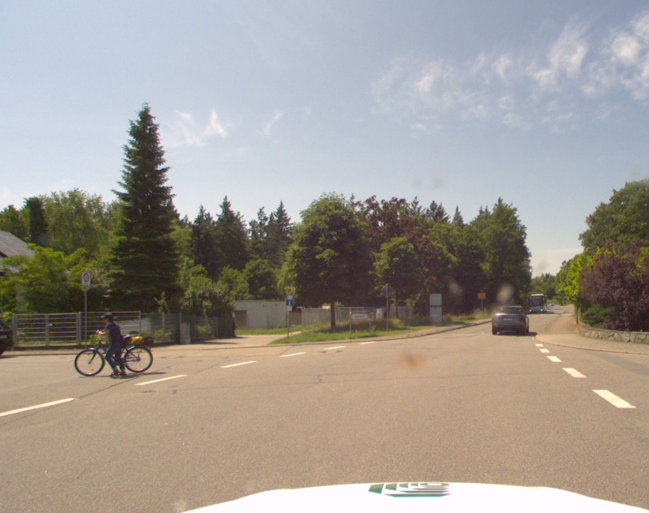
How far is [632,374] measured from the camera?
30.0ft

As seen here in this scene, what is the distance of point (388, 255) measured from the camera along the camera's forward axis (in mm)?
38779

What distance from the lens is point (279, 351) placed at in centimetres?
1833

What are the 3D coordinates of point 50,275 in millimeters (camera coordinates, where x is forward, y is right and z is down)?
(27771, -13617, 1094)

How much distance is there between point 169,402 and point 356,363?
561 cm

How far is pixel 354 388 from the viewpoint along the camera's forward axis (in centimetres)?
885

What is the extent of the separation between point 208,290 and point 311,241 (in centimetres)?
816

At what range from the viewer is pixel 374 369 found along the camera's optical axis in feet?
37.6

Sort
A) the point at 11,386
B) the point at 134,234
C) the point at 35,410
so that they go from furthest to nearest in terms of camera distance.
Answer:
the point at 134,234 > the point at 11,386 > the point at 35,410

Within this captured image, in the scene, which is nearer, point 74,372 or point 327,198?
point 74,372

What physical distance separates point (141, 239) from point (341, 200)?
12.9 meters

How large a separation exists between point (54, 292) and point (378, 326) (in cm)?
1813

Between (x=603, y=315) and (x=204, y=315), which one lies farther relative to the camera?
(x=204, y=315)

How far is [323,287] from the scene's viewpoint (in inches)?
1330

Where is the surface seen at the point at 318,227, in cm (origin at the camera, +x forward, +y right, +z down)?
(3442, -13, -191)

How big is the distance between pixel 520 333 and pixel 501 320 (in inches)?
75.2

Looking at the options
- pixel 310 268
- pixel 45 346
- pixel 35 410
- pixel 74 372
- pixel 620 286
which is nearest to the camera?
pixel 35 410

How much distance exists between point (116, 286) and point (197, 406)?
944 inches

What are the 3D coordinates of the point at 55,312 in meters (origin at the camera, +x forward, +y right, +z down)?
(28.47, -13.80, 3.02)

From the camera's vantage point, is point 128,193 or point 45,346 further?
point 128,193

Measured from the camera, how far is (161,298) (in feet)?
102

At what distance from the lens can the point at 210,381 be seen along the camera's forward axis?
10.7 metres

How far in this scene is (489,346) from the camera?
1741 cm
